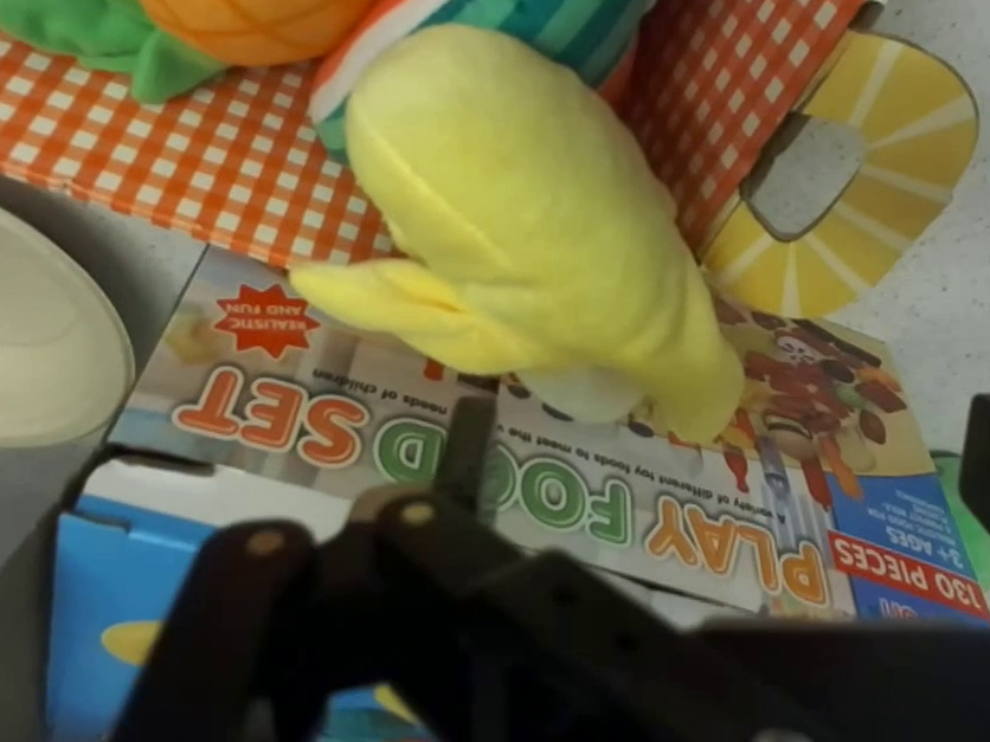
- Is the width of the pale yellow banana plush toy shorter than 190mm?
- yep
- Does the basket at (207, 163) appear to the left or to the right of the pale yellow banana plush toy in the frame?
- left
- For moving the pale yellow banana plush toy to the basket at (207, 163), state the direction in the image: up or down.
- up
